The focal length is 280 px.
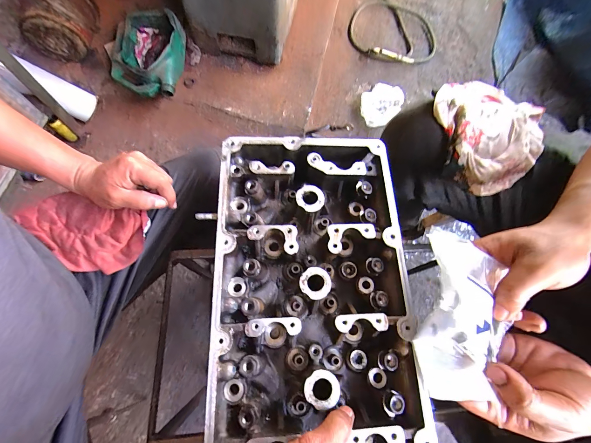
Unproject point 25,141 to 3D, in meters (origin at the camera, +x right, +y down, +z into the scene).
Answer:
(-0.330, -0.097, 0.341)

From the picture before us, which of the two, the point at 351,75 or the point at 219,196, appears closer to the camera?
the point at 219,196

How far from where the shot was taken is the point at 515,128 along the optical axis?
1.220ft

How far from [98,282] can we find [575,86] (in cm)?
181.5

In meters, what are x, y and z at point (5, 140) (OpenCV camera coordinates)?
(-0.341, -0.094, 0.328)

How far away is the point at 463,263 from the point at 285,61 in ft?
3.69

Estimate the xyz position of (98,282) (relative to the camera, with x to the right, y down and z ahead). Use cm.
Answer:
(-27.9, 8.7, 39.4)

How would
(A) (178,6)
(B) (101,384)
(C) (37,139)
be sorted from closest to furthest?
(C) (37,139), (B) (101,384), (A) (178,6)

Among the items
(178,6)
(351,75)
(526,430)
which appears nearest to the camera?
(526,430)

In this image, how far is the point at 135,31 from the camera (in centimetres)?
96.9

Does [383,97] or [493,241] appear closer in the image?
[493,241]

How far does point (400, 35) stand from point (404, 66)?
185 mm

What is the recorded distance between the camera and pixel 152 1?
1.13 m

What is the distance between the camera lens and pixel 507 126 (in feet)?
1.21

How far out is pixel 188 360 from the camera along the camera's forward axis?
0.73 m

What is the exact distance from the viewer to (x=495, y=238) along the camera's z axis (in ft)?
0.87

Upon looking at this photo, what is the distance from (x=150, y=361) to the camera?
0.74 m

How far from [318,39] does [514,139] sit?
1.03m

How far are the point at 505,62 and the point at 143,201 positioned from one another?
5.815 ft

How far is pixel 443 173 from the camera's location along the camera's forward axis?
38.7 cm

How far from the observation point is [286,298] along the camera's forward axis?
352 millimetres

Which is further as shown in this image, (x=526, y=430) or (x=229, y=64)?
(x=229, y=64)

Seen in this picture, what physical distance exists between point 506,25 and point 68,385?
2.03 meters
